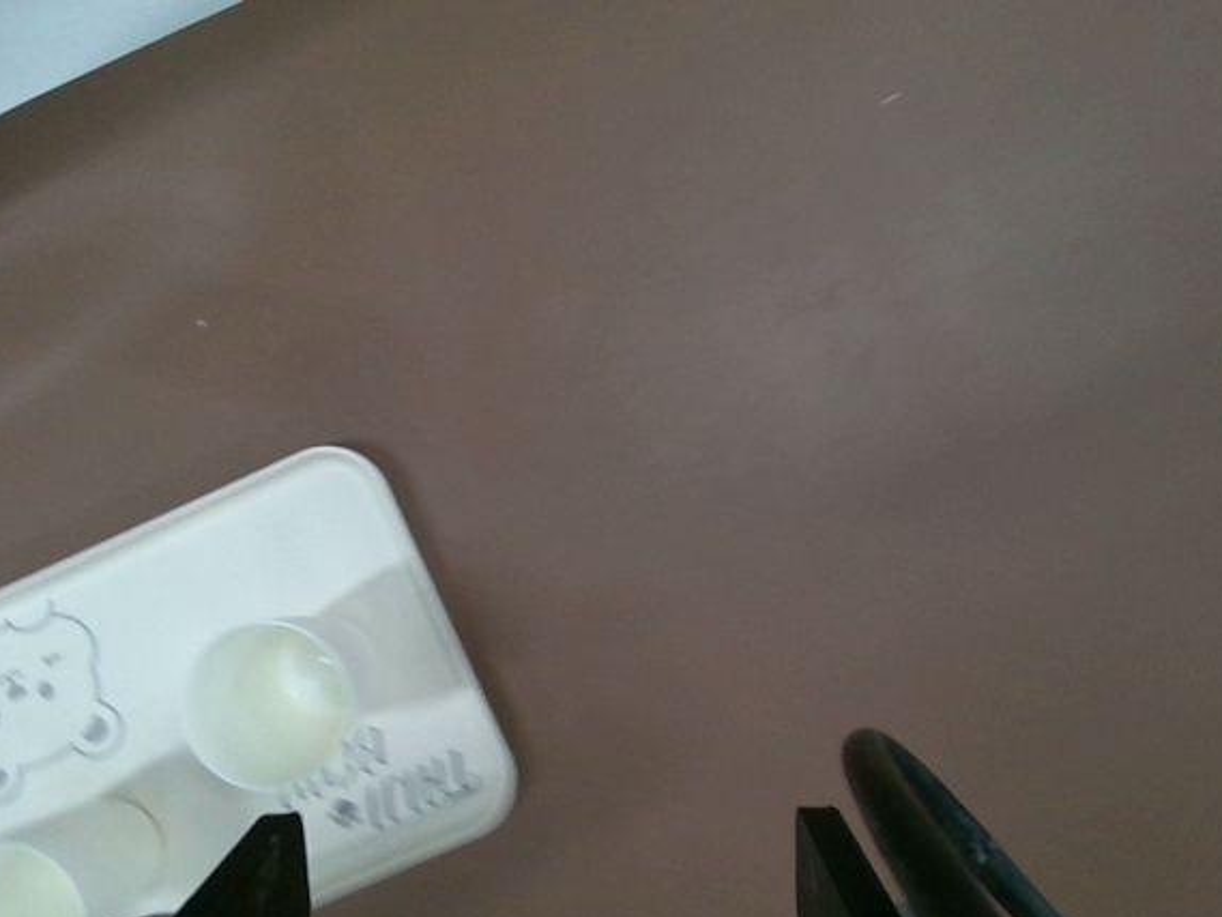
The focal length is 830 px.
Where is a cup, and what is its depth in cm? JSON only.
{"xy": [278, 688], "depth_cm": 44.6}
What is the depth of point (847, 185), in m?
0.433
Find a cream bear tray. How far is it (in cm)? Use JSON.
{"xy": [48, 681], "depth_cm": 44.8}
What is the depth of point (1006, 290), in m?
0.432
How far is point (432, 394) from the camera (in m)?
0.441
